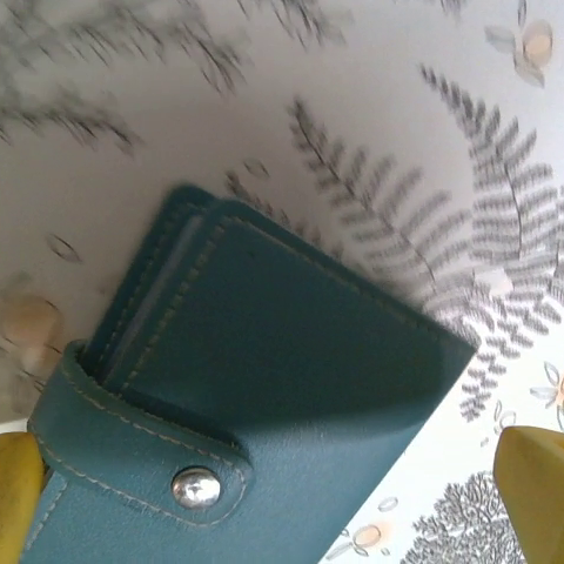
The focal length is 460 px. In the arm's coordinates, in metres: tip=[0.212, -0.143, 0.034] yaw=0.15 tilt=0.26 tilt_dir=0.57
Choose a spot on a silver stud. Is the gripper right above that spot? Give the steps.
Silver stud: at (197, 487)
Spot straight below the gripper: (263, 440)
Error right in the image ≈ -0.016 m
Error up in the image ≈ -0.004 m
Image right, in the arm's axes = (cos(yaw), sin(yaw)) = (cos(0.15), sin(0.15)) = (0.989, 0.149)
Image up, in the arm's axes = (-sin(yaw), cos(yaw)) = (-0.149, 0.989)
Move = error right × image right + error up × image up = -0.016 × (0.989, 0.149) + (-0.004) × (-0.149, 0.989) = (-0.015, -0.006) m
Goal = tip + move = (0.212, -0.143) + (-0.015, -0.006) = (0.197, -0.149) m
Distance to move = √((-0.015)² + (-0.006)²) = 0.016 m
Lined up (within 0.02 m)? 0.016 < 0.02, so yes
